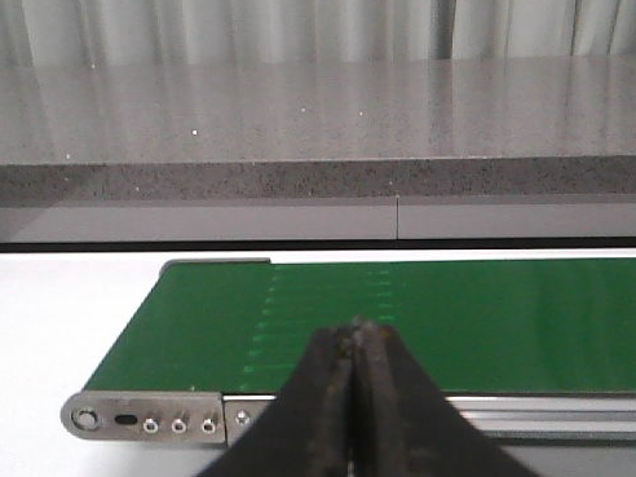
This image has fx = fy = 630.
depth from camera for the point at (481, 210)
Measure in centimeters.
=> Approx. 60.9 cm
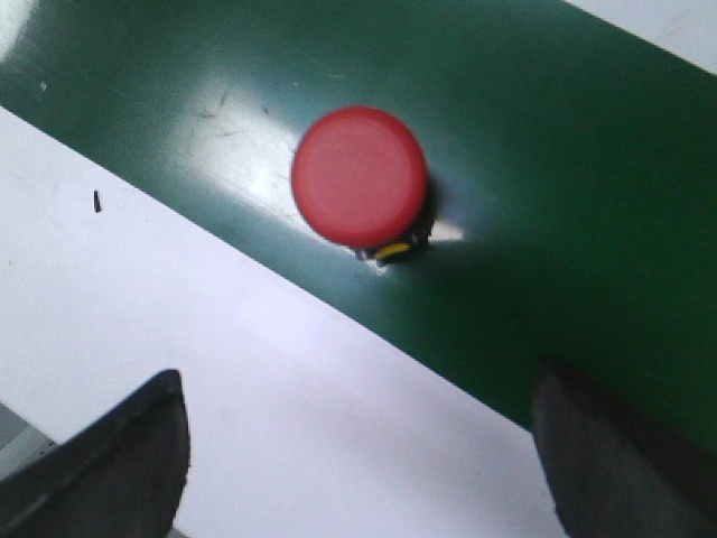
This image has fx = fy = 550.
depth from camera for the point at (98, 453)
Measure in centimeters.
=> Approx. 8.2 cm
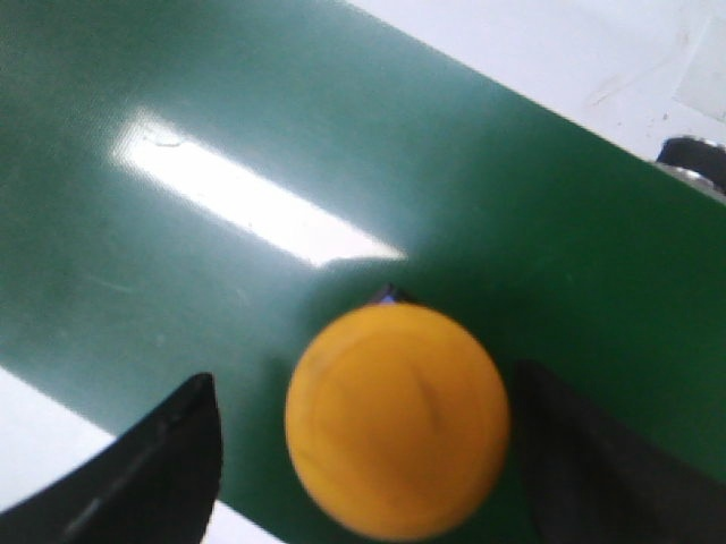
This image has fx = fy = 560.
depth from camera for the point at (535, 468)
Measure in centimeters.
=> Approx. 10.2 cm
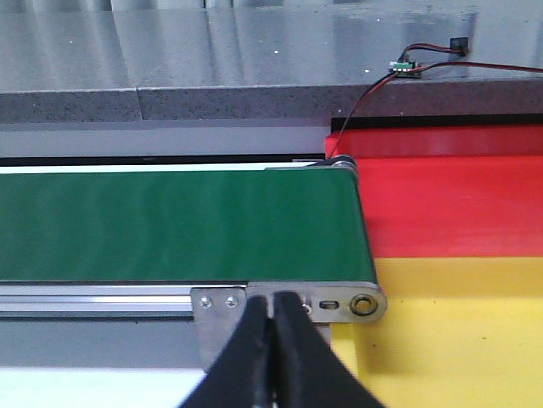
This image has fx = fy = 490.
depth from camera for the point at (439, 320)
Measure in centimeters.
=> Approx. 35.0 cm
